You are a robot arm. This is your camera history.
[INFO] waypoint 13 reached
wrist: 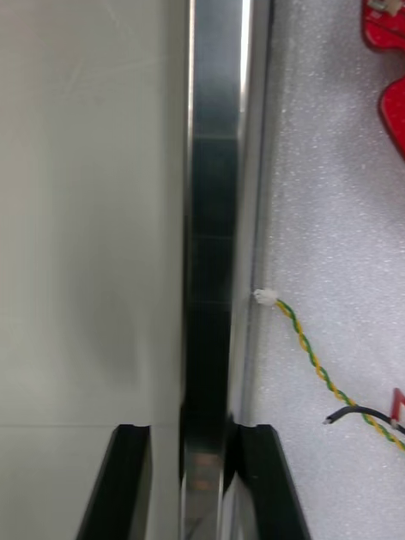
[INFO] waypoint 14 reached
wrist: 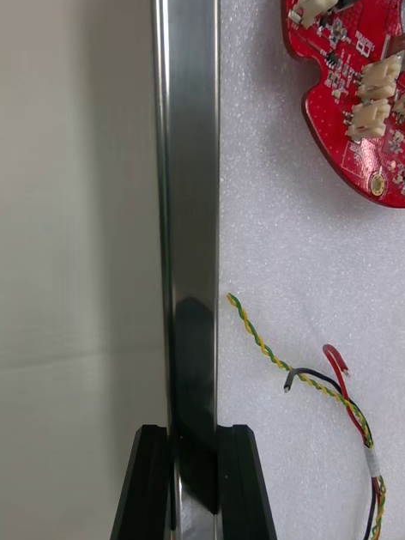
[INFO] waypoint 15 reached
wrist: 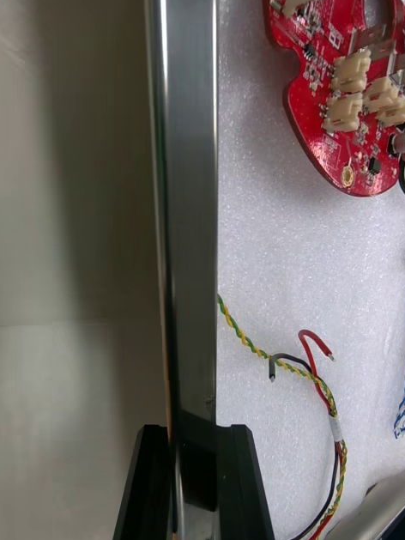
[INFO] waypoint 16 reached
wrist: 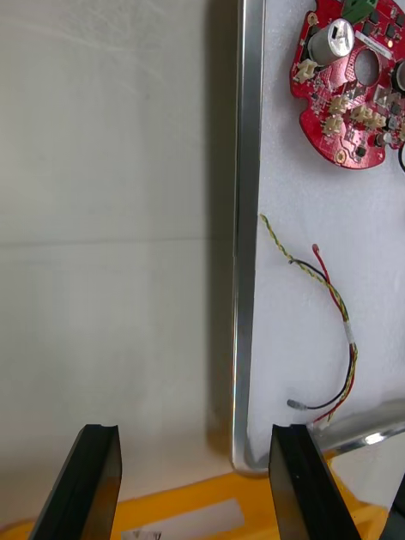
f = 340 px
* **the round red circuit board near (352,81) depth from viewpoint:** 0.197 meters
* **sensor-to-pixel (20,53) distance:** 0.142 meters
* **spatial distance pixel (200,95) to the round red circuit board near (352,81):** 0.093 meters
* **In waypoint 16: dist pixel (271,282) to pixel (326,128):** 0.103 meters
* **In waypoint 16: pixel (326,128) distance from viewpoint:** 0.201 meters
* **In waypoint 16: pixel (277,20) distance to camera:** 0.177 meters
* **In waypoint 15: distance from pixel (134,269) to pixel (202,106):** 0.065 meters
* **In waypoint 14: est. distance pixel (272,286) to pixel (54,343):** 0.097 meters
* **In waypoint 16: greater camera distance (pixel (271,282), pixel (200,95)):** Pixel (271,282)
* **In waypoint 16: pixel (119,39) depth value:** 0.157 meters
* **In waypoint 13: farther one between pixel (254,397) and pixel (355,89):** Pixel (254,397)
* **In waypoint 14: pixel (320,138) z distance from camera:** 0.138 meters
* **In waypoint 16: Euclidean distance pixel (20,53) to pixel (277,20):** 0.129 meters
